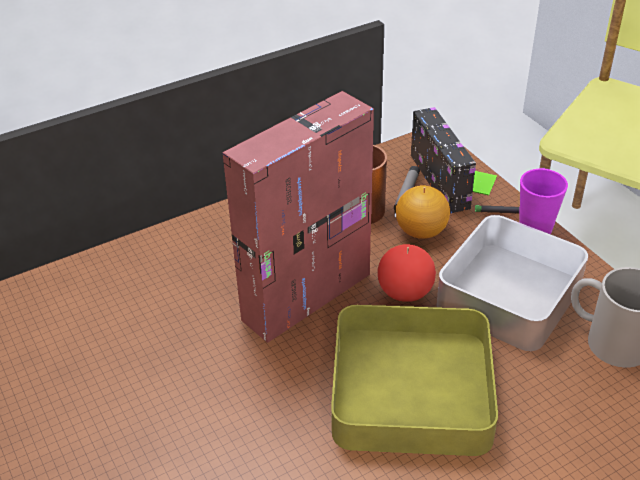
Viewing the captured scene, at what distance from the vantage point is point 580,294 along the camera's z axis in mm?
1289

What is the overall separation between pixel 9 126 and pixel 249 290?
2323 mm

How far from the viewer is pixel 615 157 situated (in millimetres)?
2251

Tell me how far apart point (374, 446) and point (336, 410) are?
0.076 meters

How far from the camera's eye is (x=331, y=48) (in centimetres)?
164.9

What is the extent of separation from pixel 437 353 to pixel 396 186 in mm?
369

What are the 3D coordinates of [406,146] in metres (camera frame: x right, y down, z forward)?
(0.150, -0.163, 1.569)

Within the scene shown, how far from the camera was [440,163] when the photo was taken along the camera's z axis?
4.644 feet

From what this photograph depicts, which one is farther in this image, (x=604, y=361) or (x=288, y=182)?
(x=604, y=361)

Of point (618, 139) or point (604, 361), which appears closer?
point (604, 361)

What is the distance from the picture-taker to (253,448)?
3.613 feet

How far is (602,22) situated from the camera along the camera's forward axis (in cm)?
273.2

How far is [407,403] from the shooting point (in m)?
1.145

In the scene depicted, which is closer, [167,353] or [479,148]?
[167,353]

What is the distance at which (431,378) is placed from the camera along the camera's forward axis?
3.854 feet

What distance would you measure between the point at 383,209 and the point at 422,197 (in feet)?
0.307

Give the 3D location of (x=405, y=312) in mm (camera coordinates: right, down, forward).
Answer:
(115, 97, 1212)
